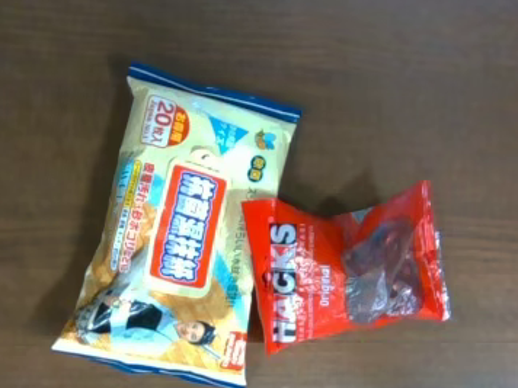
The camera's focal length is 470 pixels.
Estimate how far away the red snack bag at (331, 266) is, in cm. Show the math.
True size ≈ 13.1 cm
Opposite edges: (255, 278), (438, 250)
Size in pixels = sqrt((438 - 255)^2 + (278 - 250)^2) = 185 px
Distance from the camera = focal length * true size / size in pixels = 470 * 13.1 / 185 = 33.3 cm
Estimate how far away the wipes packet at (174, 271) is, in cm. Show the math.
True size ≈ 21.8 cm
Opposite edges: (147, 372), (225, 91)
Size in pixels = sqrt((225 - 147)^2 + (372 - 91)^2) = 292 px
Distance from the camera = focal length * true size / size in pixels = 470 * 21.8 / 292 = 35.1 cm
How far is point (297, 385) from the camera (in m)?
0.36
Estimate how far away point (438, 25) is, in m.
0.43
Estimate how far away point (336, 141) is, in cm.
40.0
